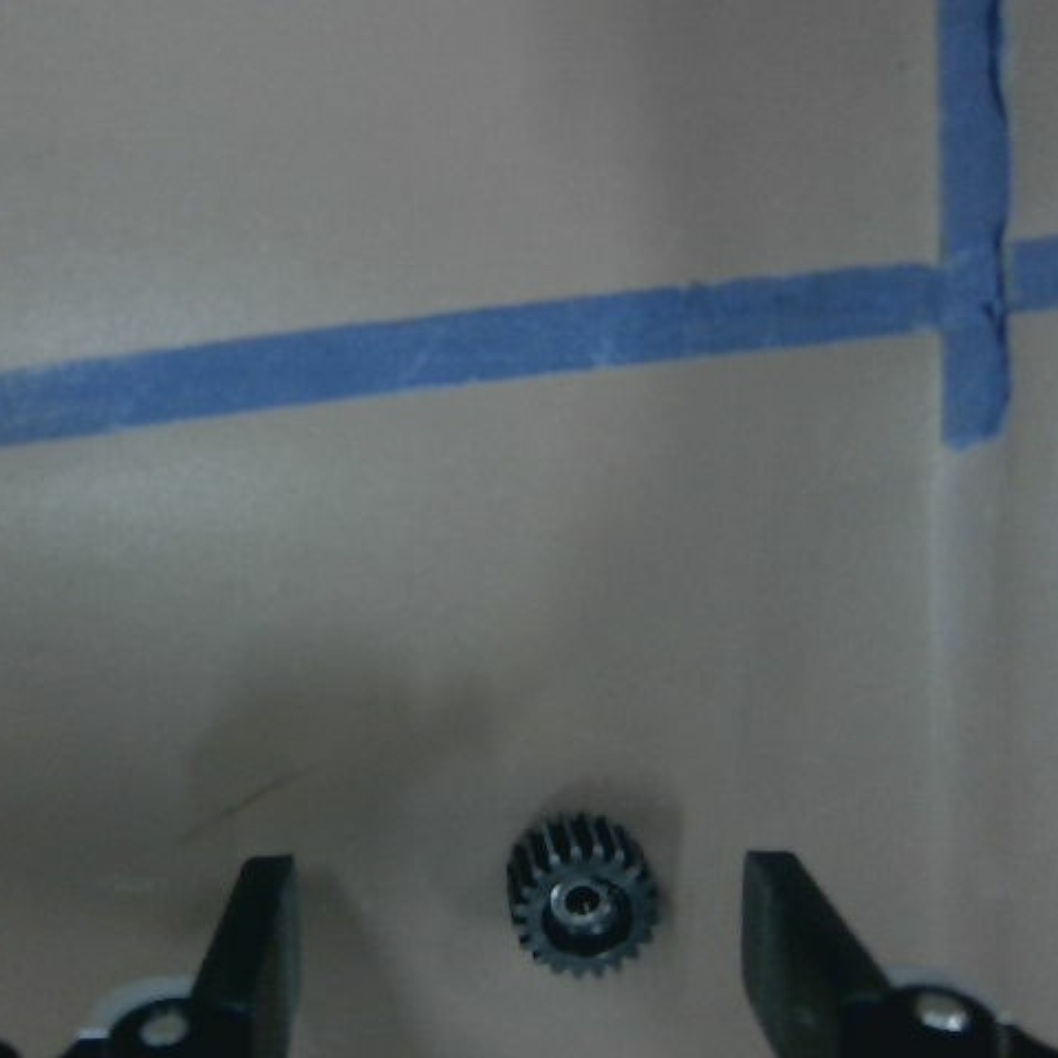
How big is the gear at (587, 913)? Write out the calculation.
Physical size ~ 2.4 cm
Endpoints: (551, 821), (609, 967)
Size in pixels = sqrt((609 - 551)**2 + (967 - 821)**2) = 157 px
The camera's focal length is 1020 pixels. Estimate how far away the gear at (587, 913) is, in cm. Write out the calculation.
Depth = focal length * physical size / size in pixels = 1020 * 2.4 / 157 = 15.6 cm
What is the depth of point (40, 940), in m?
0.158
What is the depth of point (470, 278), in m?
0.139
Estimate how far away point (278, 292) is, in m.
0.139
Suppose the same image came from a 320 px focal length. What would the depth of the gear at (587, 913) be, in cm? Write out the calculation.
Depth = focal length * physical size / size in pixels = 320 * 2.4 / 157 = 4.9 cm
